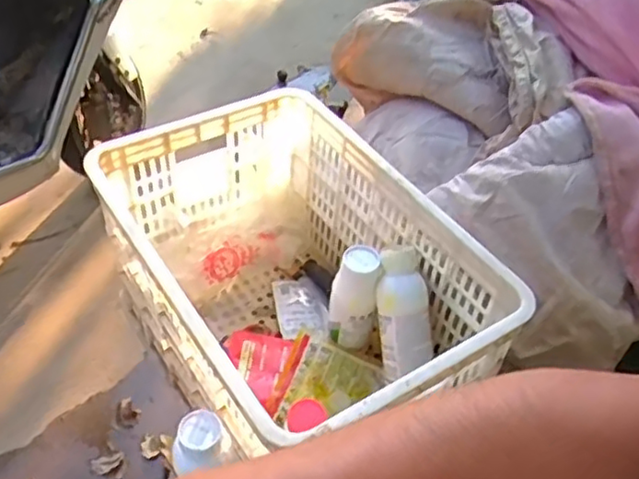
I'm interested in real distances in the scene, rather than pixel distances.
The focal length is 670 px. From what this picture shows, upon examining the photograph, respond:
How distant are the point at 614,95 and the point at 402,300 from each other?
41.6cm

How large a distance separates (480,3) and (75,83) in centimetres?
94.1

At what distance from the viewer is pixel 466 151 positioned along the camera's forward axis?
110.9 cm

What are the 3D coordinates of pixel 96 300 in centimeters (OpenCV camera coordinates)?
(-55.0, 15.1, 164.4)

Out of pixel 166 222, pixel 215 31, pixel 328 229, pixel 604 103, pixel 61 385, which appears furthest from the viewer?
pixel 215 31

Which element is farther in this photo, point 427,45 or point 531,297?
point 427,45

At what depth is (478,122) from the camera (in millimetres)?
1118

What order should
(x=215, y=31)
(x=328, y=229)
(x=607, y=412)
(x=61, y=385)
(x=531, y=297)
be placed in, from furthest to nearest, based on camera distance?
(x=215, y=31), (x=61, y=385), (x=328, y=229), (x=531, y=297), (x=607, y=412)

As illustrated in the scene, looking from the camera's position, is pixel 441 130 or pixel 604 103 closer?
pixel 604 103

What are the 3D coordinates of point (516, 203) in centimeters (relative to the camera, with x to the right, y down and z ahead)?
(27.1, -5.0, 92.1)

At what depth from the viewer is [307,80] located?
8.121 ft

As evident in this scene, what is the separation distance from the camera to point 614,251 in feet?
3.016

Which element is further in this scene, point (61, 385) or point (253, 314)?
point (61, 385)

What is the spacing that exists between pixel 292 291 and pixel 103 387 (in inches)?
24.19

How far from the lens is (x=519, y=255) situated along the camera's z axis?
35.26 inches

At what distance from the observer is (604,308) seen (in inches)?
36.26

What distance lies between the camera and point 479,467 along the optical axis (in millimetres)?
268

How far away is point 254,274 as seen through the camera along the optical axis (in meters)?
1.144

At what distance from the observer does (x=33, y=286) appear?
1.690 meters

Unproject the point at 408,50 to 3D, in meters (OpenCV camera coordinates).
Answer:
(0.156, -0.333, 1.174)

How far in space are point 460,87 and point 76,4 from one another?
0.874 metres

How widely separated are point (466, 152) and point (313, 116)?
269 millimetres

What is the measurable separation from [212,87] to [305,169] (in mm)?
1392
